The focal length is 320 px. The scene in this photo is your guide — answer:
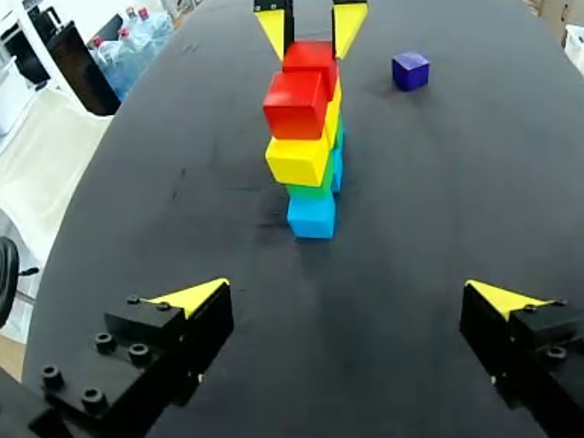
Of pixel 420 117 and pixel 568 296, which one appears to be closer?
pixel 568 296

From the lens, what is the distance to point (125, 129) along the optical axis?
40.1cm

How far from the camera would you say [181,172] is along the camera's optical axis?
0.329 meters

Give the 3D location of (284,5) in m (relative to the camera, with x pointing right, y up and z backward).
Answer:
(-0.010, 0.135, -0.172)

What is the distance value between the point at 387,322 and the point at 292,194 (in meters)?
0.116

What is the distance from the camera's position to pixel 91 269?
29.6 centimetres

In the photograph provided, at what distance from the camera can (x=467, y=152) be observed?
0.849 feet

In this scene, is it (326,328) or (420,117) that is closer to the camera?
(326,328)

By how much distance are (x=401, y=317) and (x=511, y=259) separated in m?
0.098

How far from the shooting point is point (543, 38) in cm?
31.0

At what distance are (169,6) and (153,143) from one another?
273.5 centimetres

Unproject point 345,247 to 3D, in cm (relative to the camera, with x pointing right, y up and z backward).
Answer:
(4.1, -2.3, -24.7)

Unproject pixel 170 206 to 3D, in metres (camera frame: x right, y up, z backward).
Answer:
(-0.124, 0.009, -0.309)

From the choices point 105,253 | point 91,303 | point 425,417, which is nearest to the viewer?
point 425,417

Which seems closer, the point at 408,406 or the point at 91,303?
the point at 408,406

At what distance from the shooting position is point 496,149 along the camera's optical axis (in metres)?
0.251

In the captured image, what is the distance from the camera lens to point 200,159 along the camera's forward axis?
332 millimetres

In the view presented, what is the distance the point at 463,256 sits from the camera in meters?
0.217

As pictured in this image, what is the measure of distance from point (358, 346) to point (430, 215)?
0.117 m

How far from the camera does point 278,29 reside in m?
0.179

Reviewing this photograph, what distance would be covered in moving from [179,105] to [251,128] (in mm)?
132

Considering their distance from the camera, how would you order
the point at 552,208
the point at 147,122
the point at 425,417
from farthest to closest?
1. the point at 147,122
2. the point at 552,208
3. the point at 425,417

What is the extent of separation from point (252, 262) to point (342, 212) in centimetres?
8.5
